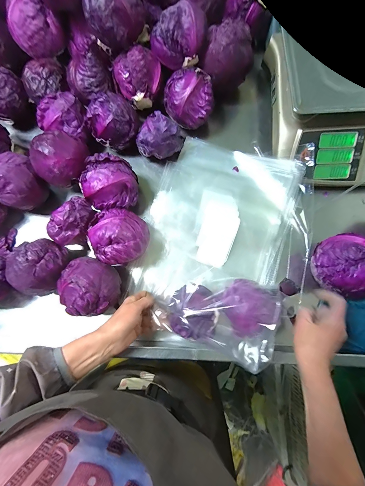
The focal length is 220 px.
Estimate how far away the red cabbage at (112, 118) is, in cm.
44.7
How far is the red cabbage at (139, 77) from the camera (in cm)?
46.1
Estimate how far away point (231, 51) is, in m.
0.417
